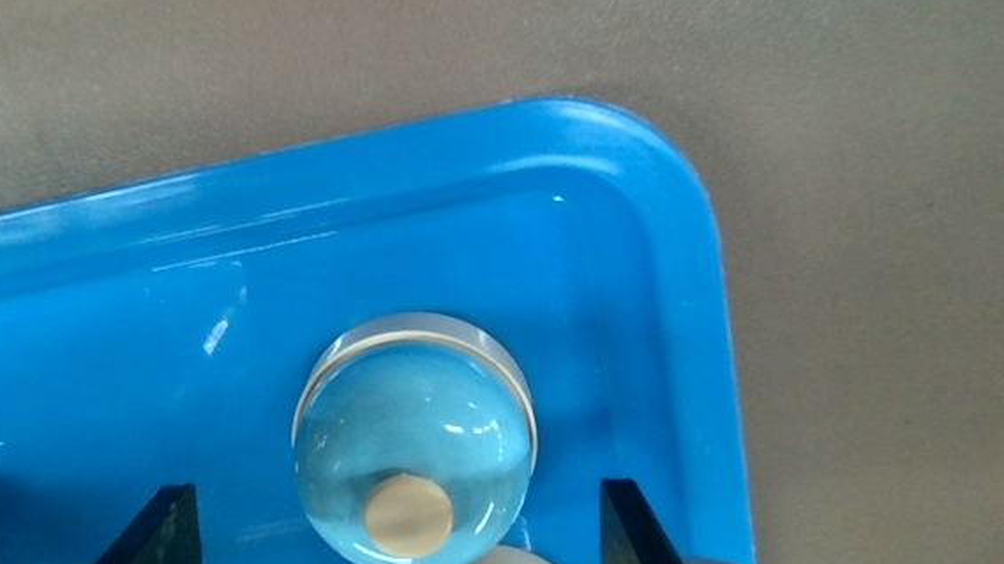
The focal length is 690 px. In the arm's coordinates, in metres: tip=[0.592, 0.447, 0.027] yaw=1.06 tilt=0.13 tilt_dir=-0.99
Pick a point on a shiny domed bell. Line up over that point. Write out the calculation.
Shiny domed bell: pixel (415, 439)
Spot straight below the gripper: (398, 494)
Gap right in the picture: about 0.005 m
Gap up in the picture: about 0.019 m
Picture right, in the arm's axes = (cos(yaw), sin(yaw)) = (cos(1.06), sin(1.06)) = (0.489, 0.872)
Picture up, in the arm's axes = (-sin(yaw), cos(yaw)) = (-0.872, 0.489)
Move = gap right * picture right + gap up * picture up = 0.005 * (0.489, 0.872) + 0.019 * (-0.872, 0.489) = (-0.014, 0.014) m
Target = tip + move = (0.592, 0.447) + (-0.014, 0.014) = (0.578, 0.461) m
Length of the move = sqrt((-0.014)^2 + 0.014^2) = 0.01980 m
Lined up before the move (within 0.02 m)? 0.01980 < 0.02, so yes
